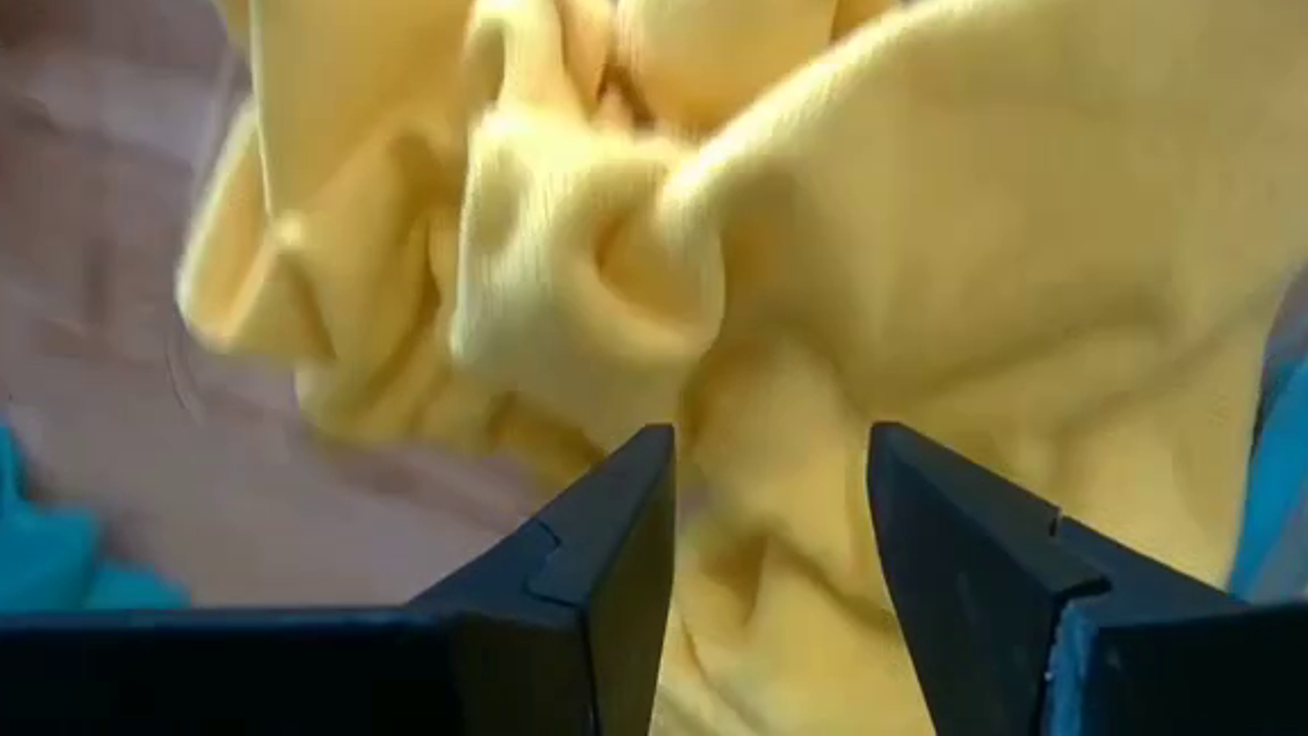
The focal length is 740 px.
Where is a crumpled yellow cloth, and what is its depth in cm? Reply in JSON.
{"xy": [836, 280], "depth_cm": 13.6}
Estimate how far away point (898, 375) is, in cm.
14.9
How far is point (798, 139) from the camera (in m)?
0.122
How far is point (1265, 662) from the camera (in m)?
0.040
